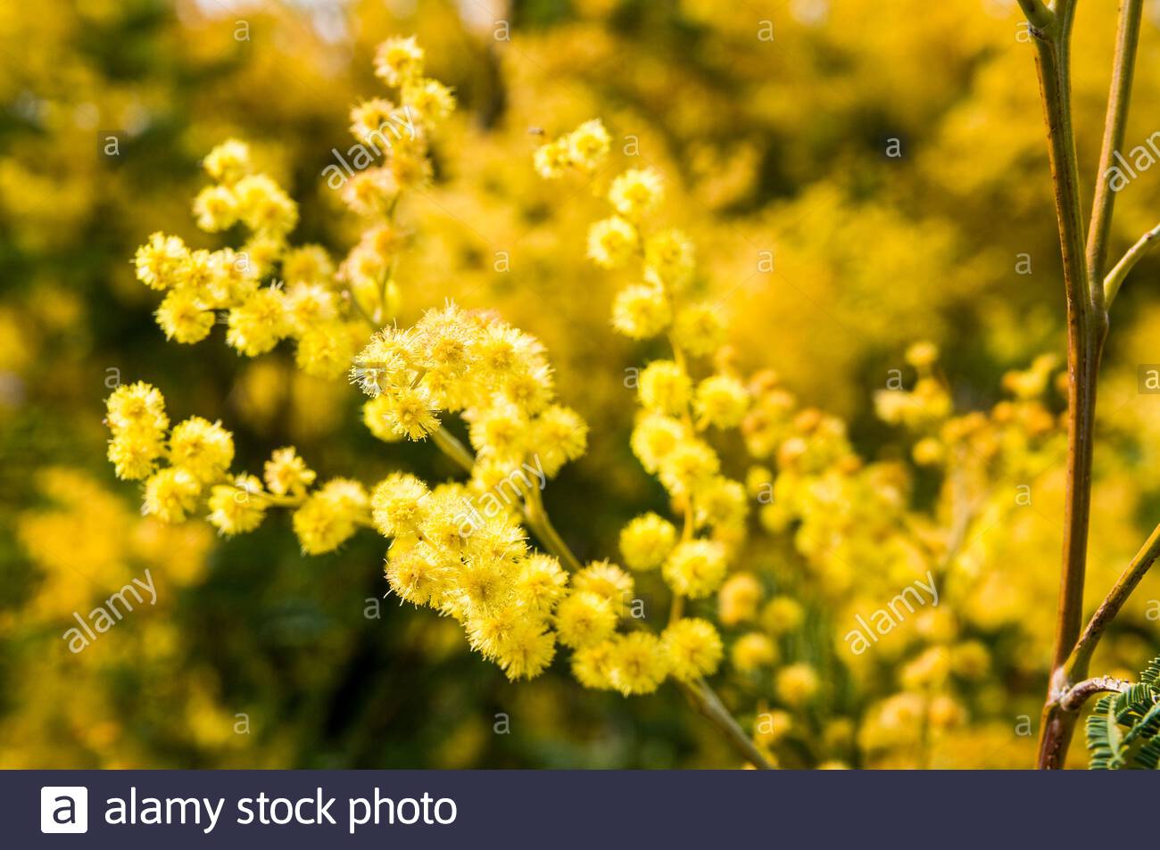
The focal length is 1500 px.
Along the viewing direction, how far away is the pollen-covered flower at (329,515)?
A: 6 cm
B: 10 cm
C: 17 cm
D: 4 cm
C: 17 cm
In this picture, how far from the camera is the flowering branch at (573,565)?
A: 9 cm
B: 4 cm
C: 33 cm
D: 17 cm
D: 17 cm
